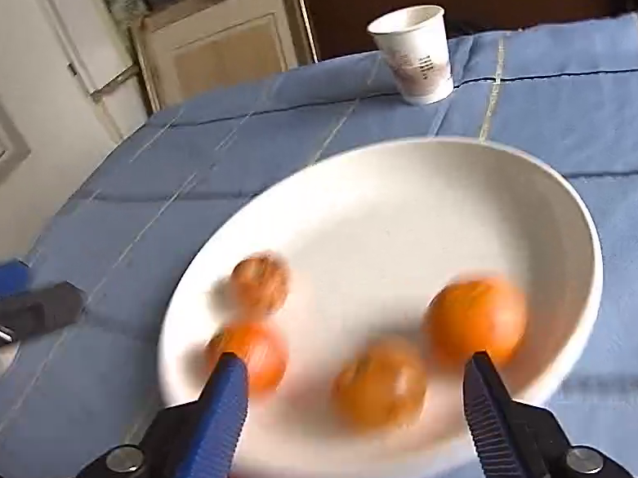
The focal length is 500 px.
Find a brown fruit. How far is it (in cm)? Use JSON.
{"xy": [379, 388], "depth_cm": 20.5}
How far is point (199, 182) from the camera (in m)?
0.512
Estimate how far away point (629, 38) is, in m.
0.441
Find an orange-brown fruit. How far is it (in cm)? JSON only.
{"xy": [475, 315], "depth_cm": 21.4}
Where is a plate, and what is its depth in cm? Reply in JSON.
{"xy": [375, 227], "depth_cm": 34.9}
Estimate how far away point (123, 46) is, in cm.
151.0
